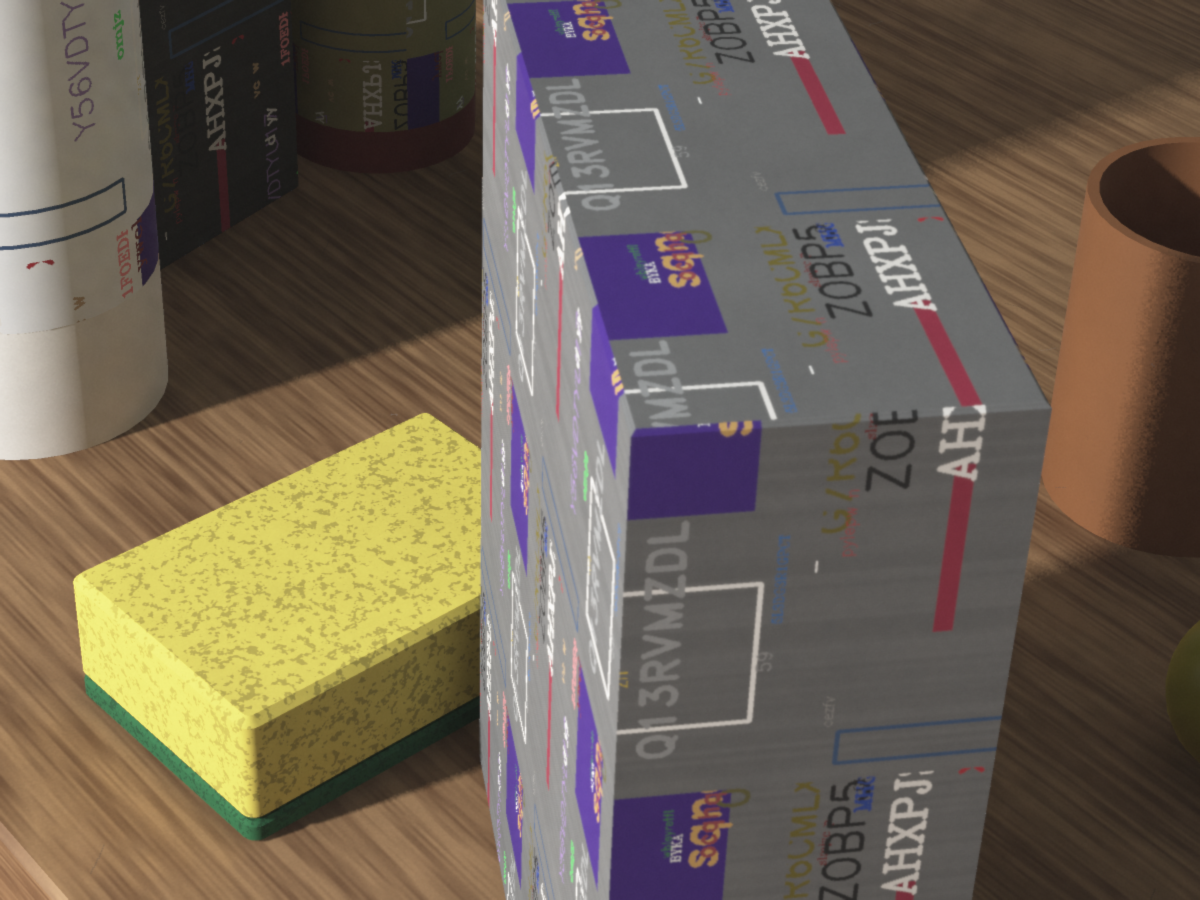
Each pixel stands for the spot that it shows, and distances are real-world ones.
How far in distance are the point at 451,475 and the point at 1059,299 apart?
232 millimetres

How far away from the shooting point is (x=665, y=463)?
1.138ft

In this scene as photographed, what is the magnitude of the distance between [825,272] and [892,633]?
0.055 metres

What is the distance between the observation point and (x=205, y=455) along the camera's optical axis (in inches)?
26.89

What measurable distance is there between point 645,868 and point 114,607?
0.218 meters

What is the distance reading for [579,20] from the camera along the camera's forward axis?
0.446m

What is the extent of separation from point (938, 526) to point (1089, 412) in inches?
11.89

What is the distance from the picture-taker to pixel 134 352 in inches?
26.85

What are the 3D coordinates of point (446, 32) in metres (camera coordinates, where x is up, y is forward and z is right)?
(0.131, 0.795, -0.048)

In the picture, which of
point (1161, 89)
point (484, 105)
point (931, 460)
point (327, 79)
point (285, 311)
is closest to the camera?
point (931, 460)

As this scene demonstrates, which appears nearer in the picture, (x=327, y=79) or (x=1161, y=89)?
(x=327, y=79)

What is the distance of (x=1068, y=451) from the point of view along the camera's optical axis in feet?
2.183

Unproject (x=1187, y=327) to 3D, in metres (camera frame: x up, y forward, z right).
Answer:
(0.030, 0.621, 0.144)

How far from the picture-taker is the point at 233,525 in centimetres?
59.9

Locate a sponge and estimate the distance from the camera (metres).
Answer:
[299, 628], 0.569 metres

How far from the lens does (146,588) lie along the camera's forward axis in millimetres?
578

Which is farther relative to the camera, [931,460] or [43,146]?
[43,146]

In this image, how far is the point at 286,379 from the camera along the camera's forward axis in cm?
71.4
